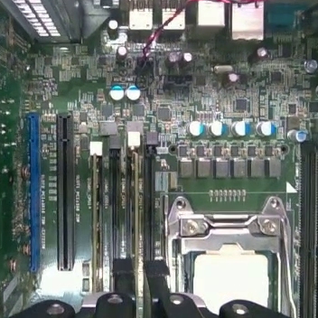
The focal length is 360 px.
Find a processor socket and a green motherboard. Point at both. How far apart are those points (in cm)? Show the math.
Processor socket: at (225, 273), depth ≈ 20.6 cm
Green motherboard: at (225, 88), depth ≈ 21.2 cm
Difference in the image plane ≈ 10.8 cm
Depth difference = 21.2 − 20.6 = 0.6 cm
Total distance = √(difference in the image plane² + depth difference²) = √(10.8² + 0.6²) = 10.8 cm
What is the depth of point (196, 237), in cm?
20.7
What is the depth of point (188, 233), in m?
0.21
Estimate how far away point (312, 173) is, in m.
0.21
